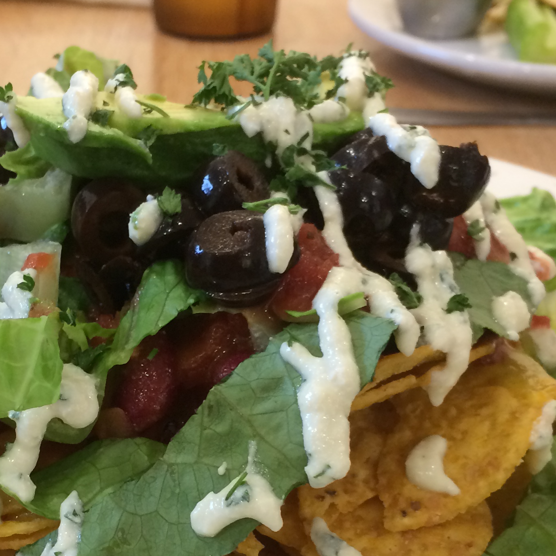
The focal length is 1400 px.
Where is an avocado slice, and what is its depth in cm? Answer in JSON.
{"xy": [157, 146], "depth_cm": 35.3}
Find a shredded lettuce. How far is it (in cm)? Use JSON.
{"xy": [215, 445], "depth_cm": 32.5}
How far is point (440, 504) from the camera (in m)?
0.34
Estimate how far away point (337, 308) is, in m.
0.33
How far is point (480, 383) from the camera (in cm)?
35.5
